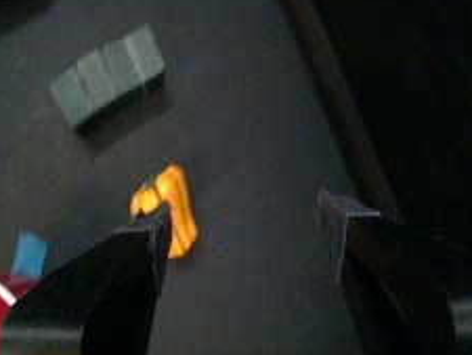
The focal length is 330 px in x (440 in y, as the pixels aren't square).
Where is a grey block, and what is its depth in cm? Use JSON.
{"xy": [68, 91], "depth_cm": 27.1}
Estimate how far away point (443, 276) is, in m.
0.079
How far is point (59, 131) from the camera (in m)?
0.305
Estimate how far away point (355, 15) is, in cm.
30.2
